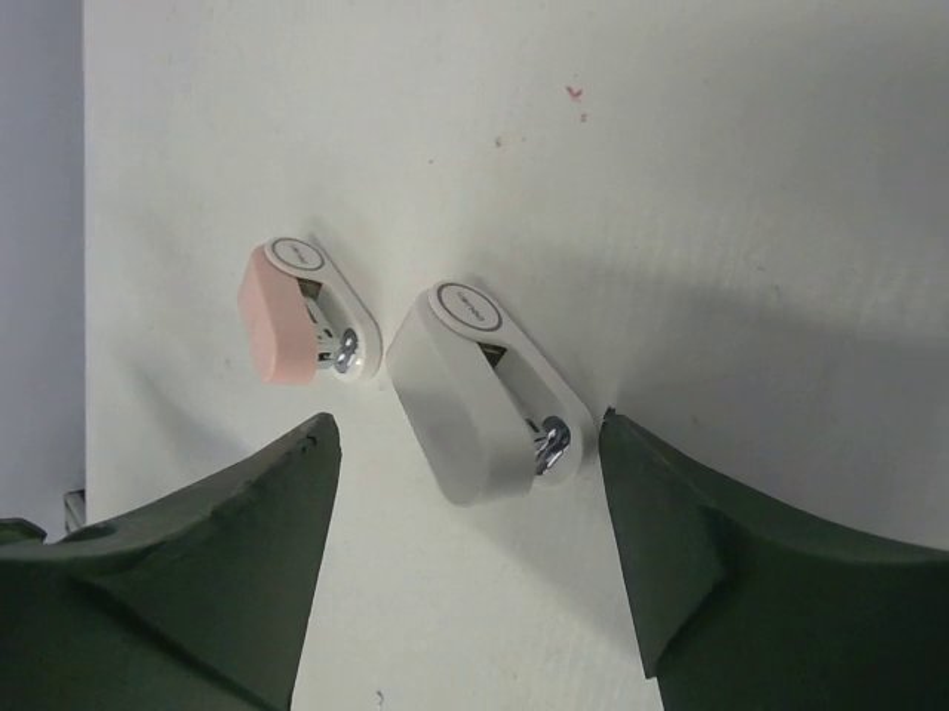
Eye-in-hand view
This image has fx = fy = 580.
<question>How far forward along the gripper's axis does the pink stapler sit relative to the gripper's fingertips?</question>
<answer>0.057 m.</answer>
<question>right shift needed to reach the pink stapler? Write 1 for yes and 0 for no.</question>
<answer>0</answer>
